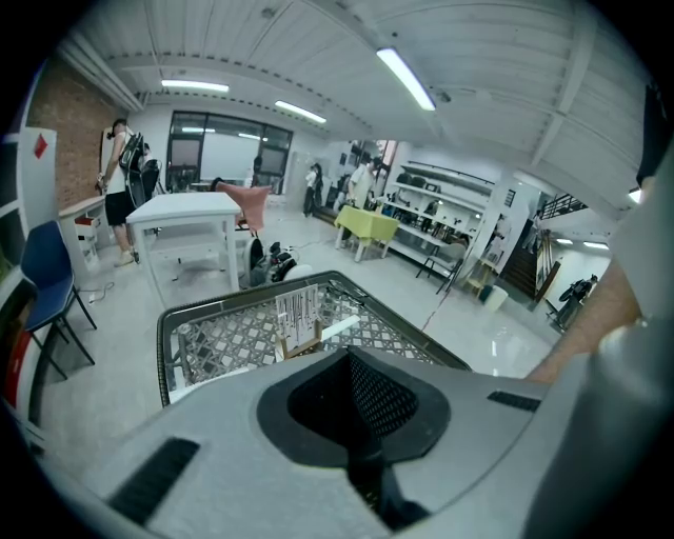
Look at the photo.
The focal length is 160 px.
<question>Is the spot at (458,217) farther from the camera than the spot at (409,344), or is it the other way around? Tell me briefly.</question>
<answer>That would be the spot at (458,217).</answer>
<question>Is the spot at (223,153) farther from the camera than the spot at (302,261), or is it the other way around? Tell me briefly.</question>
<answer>That would be the spot at (223,153).</answer>
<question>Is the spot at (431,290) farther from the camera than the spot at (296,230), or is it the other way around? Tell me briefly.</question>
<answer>That would be the spot at (296,230).</answer>
